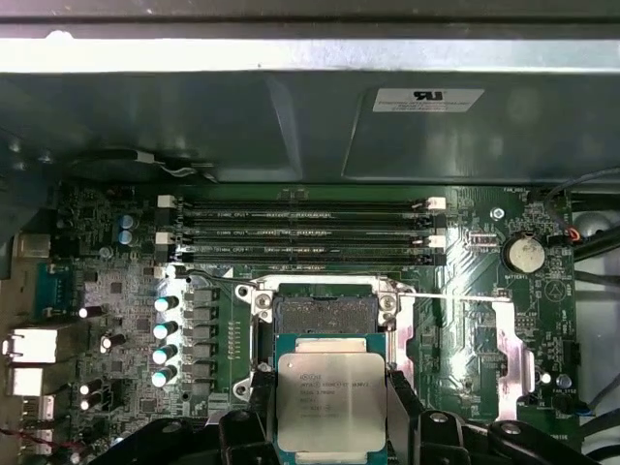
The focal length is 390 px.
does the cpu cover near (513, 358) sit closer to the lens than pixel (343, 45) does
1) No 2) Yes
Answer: 1
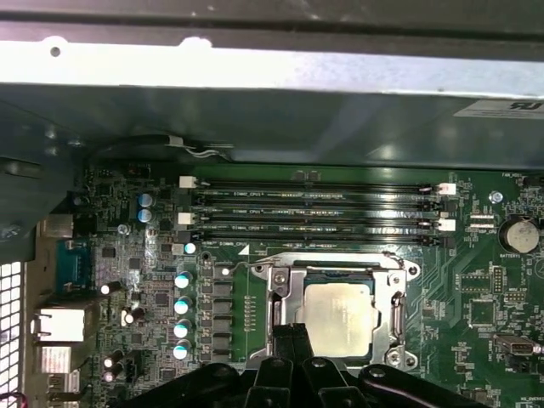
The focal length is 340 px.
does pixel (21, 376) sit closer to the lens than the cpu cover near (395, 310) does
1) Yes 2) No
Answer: 1
